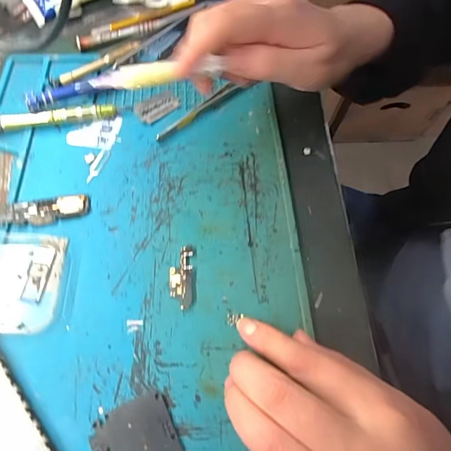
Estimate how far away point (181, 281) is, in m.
0.25
